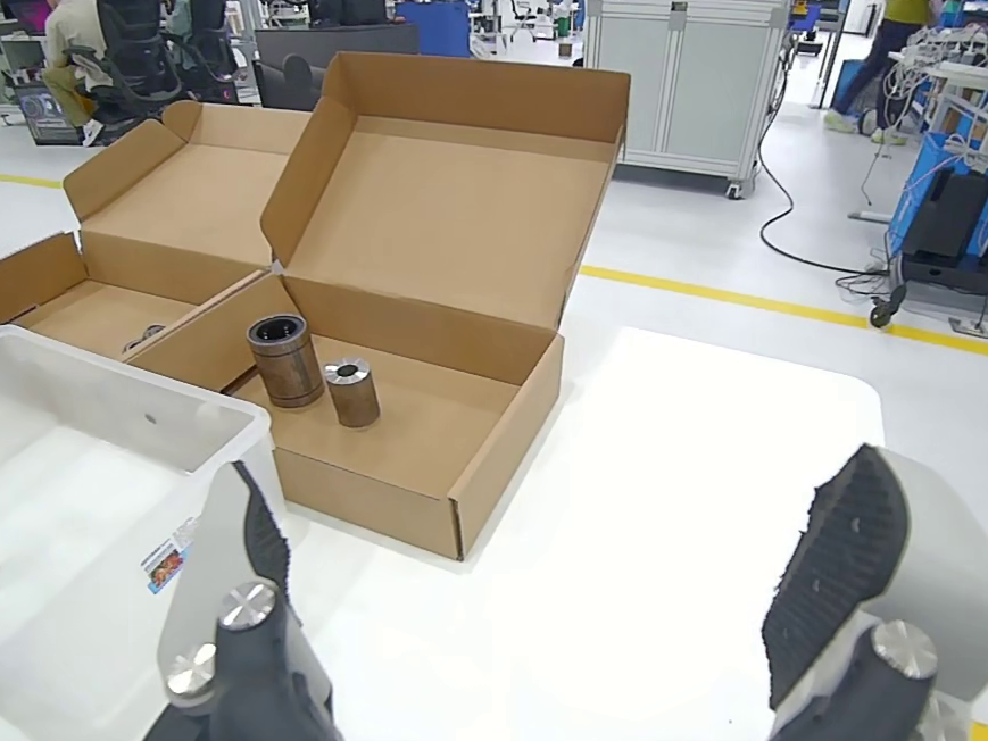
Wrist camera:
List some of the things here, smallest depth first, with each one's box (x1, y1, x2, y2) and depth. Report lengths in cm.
1. metal cylinder: [324, 358, 380, 428], 44.6 cm
2. metal cylinder: [247, 315, 325, 408], 45.8 cm
3. open cardboard box: [157, 52, 629, 559], 53.0 cm

